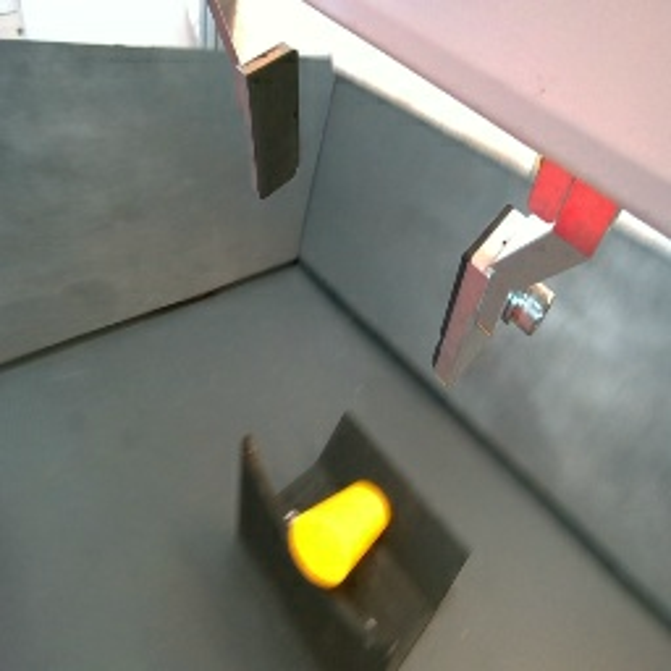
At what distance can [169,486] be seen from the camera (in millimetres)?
305

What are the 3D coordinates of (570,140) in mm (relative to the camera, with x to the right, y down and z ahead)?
(37, -23, 62)

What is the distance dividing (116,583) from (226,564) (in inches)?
2.67

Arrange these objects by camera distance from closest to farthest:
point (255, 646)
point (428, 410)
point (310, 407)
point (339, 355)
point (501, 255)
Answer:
1. point (501, 255)
2. point (255, 646)
3. point (310, 407)
4. point (428, 410)
5. point (339, 355)

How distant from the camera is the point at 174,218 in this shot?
1.426 feet

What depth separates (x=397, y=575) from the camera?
0.940 feet

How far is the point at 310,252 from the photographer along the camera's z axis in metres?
0.526

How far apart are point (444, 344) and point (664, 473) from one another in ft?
1.060

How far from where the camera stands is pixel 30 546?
261 mm

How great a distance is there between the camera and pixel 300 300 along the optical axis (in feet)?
1.606

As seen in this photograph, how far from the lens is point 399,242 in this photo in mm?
478

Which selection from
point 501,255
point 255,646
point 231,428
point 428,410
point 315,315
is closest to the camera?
point 501,255

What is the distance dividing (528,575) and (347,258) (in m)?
0.311

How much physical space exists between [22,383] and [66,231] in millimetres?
109

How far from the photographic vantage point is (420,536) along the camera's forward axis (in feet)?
0.945

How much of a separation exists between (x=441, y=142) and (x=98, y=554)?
46.2 centimetres

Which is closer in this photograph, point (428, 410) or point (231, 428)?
point (231, 428)

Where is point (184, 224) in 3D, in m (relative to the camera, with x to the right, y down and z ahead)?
(-0.154, -0.092, 0.441)

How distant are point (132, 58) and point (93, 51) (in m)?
0.036

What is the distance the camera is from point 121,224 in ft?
1.322

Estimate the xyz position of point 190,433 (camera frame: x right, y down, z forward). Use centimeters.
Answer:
(-11.4, 5.9, 33.8)

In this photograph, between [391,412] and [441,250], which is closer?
[391,412]

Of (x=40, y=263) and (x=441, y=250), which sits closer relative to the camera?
(x=40, y=263)
